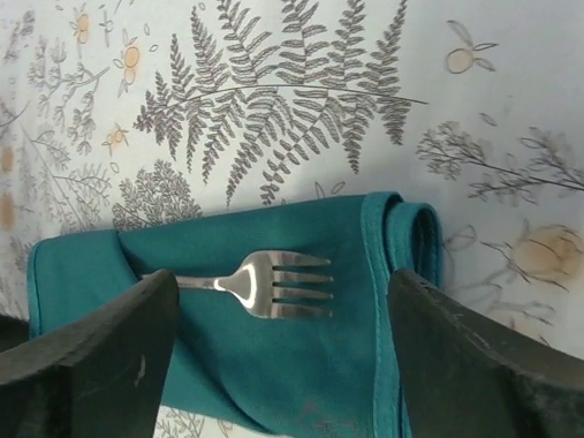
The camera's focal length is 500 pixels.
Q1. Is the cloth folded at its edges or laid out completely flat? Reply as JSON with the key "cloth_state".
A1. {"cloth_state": "folded at its edges"}

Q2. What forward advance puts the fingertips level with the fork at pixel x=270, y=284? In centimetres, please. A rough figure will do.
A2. 2 cm.

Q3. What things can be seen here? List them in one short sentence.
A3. There is a metal fork, a teal cloth, a white surface with a printed plant pattern, and two dark gripper fingers.

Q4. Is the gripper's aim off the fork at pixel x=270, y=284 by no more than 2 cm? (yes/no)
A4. No.

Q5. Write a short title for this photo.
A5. Gripper Over a Table Setting

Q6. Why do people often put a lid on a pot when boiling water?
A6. A lid traps heat and steam, so the water boils faster.

